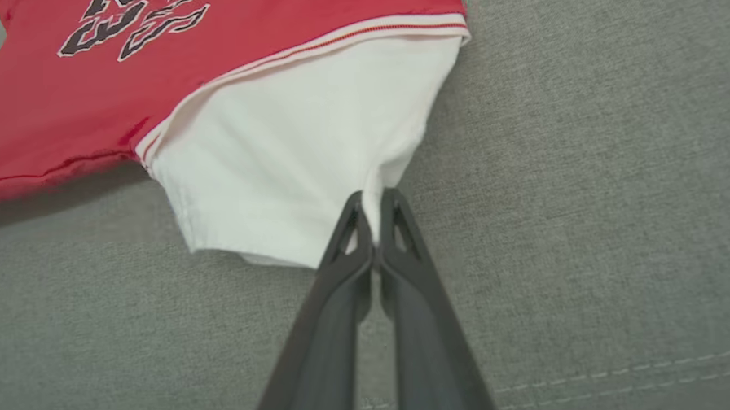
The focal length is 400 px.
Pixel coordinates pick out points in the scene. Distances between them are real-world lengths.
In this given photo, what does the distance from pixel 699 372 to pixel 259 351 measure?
153mm

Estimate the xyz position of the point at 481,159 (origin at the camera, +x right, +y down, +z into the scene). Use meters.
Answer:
(0.046, -0.018, 0.158)

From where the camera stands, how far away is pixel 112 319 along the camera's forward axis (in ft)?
0.661

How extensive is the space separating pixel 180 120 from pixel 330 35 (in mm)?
78

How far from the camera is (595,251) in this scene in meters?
0.138

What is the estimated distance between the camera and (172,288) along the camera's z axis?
0.193m

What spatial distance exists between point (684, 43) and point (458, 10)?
0.088 m

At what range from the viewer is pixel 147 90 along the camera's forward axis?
0.705ft

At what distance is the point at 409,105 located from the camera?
15.2cm

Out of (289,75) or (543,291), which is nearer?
(543,291)

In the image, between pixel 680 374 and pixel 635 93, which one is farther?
pixel 635 93

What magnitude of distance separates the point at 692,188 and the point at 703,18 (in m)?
0.070

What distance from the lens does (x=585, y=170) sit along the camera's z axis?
0.144m

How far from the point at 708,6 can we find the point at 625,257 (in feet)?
0.346

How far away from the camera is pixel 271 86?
0.563 ft

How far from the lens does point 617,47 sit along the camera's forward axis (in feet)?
0.500

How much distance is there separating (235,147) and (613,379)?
15.9cm

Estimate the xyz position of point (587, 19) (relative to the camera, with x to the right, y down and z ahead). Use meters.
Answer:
(0.093, -0.077, 0.160)

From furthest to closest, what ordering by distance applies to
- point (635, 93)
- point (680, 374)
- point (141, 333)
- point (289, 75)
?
point (141, 333)
point (289, 75)
point (635, 93)
point (680, 374)

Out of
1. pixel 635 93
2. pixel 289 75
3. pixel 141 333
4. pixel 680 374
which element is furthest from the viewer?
pixel 141 333

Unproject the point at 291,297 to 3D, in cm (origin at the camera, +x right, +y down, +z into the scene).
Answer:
(-3.1, 3.8, 17.1)

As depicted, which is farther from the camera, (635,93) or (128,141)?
(128,141)

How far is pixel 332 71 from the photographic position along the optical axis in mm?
168
